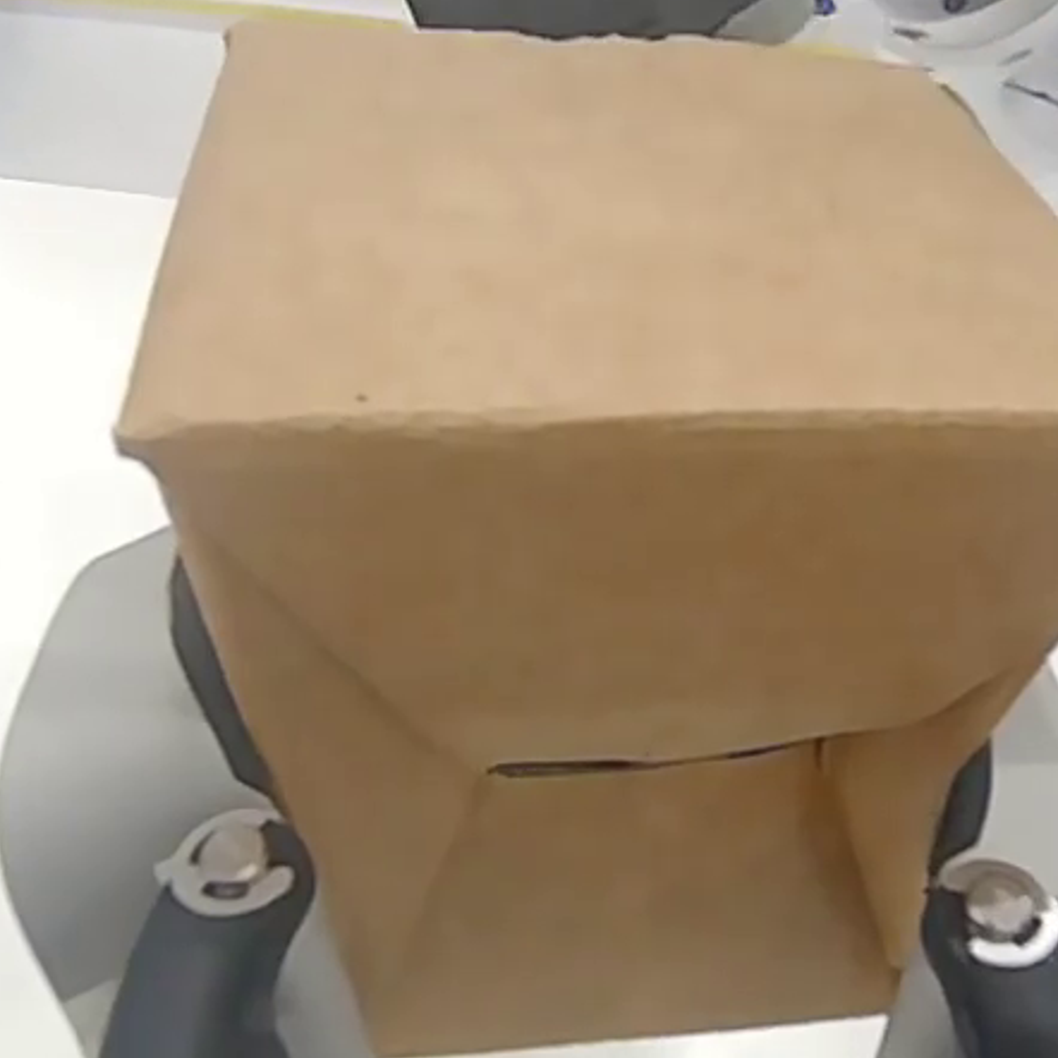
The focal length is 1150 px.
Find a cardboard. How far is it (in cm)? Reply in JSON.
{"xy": [642, 453], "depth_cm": 7.3}
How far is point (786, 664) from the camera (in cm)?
9.5
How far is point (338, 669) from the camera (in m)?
0.088
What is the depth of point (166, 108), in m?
2.230
